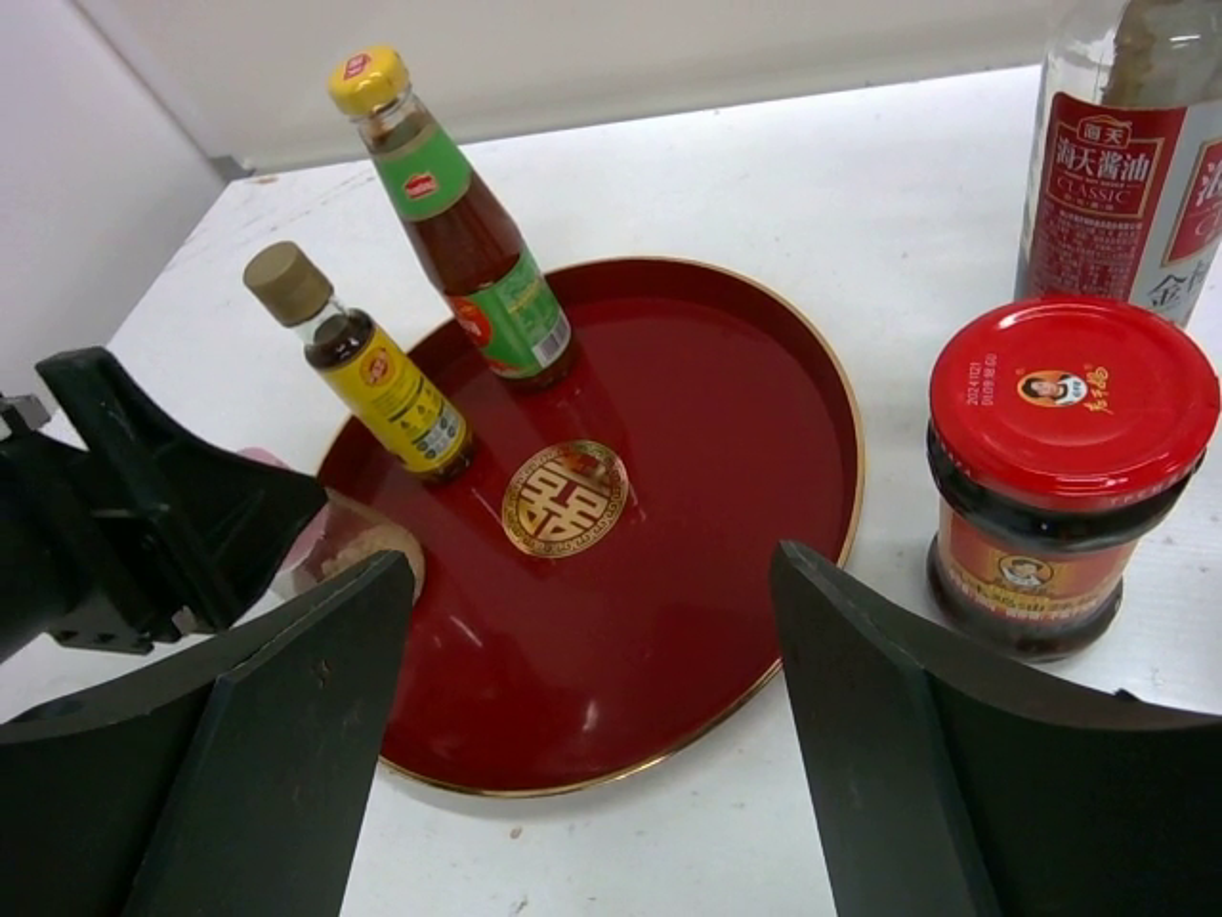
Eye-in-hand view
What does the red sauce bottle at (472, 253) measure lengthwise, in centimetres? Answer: About 18.7 cm.
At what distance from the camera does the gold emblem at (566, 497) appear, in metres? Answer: About 0.392 m.
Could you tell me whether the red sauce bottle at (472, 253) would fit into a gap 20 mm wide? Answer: No.
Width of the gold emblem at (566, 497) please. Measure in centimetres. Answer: About 7.0 cm.
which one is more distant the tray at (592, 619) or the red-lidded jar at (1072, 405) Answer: The tray.
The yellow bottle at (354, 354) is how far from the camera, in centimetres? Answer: About 34.8 cm.
